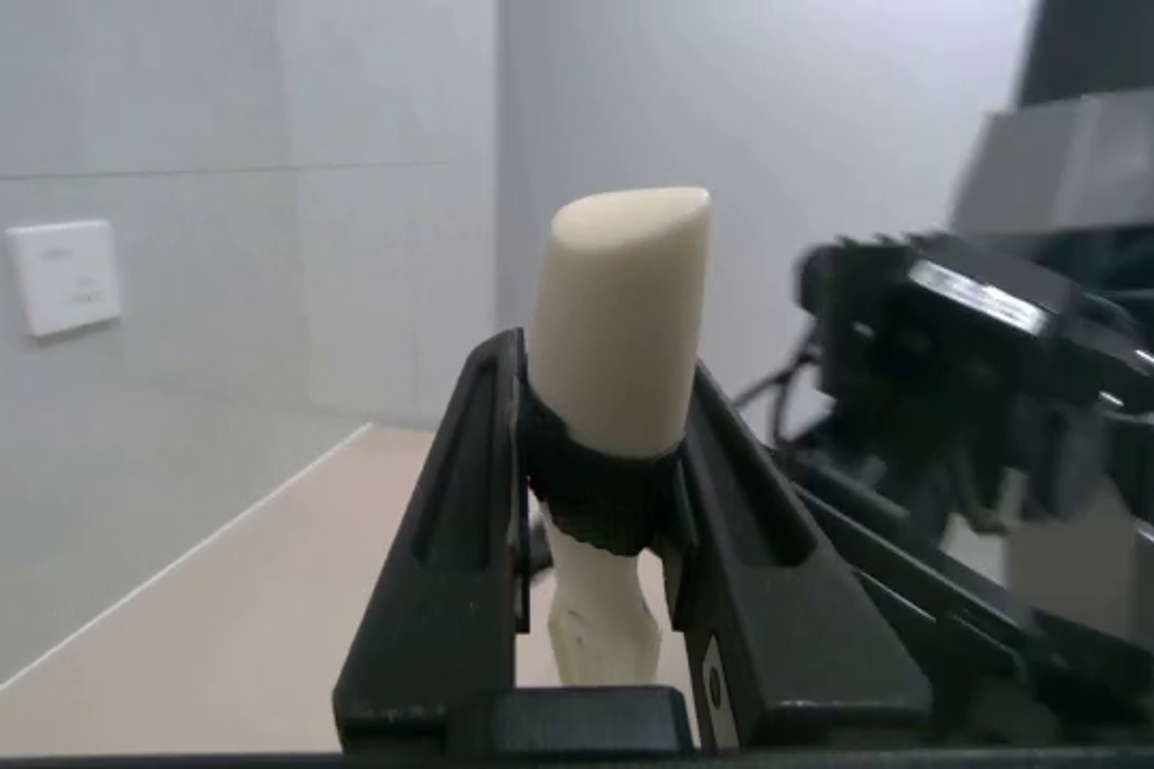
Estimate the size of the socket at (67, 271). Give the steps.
True span ≈ 8.8 cm
Edges: (57, 224), (80, 328)
Span in the image = sqrt((80 - 57)^2 + (328 - 224)^2) = 107 px
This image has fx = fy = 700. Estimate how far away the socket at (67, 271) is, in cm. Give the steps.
Distance = focal length * true span / span in the image = 700 * 8.8 / 107 = 57.6 cm
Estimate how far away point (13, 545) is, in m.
0.573
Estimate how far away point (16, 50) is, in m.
0.514
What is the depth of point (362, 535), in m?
0.872
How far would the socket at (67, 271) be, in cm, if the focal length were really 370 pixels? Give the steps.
Distance = focal length * true span / span in the image = 370 * 8.8 / 107 = 30.4 cm
